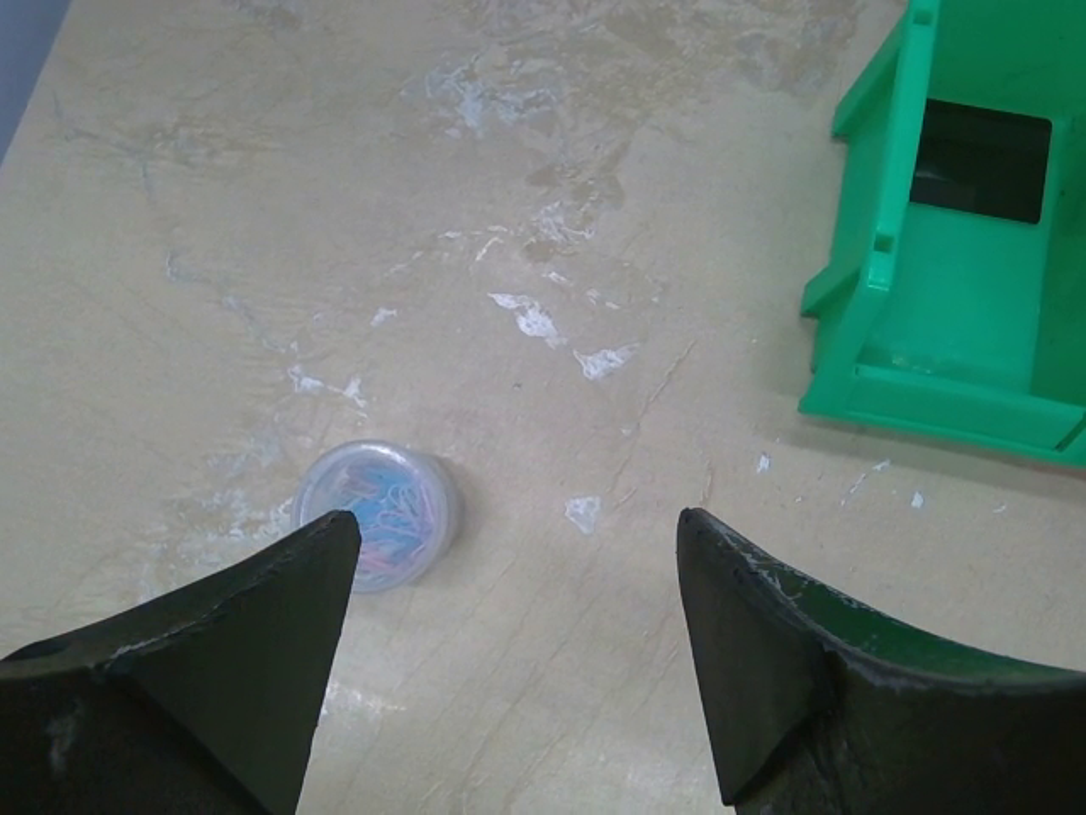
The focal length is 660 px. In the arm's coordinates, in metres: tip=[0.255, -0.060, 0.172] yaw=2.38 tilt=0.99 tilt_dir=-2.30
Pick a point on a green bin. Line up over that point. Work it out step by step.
Green bin: at (947, 297)
Where the gripper would land: (546, 521)
Error right in the picture ≈ 0.188 m
Error up in the picture ≈ 0.103 m
Picture right, in the arm's axes = (cos(yaw), sin(yaw)) = (cos(2.38), sin(2.38)) = (-0.724, 0.690)
Picture up, in the arm's axes = (-sin(yaw), cos(yaw)) = (-0.690, -0.724)
Move = error right × picture right + error up × picture up = 0.188 × (-0.724, 0.690) + 0.103 × (-0.690, -0.724) = (-0.207, 0.055) m
Target = tip + move = (0.255, -0.060) + (-0.207, 0.055) = (0.048, -0.005) m
Length of the move = √((-0.207)² + 0.055²) = 0.214 m
Lined up to begin with (within 0.02 m)? 0.214 ≥ 0.02, so no
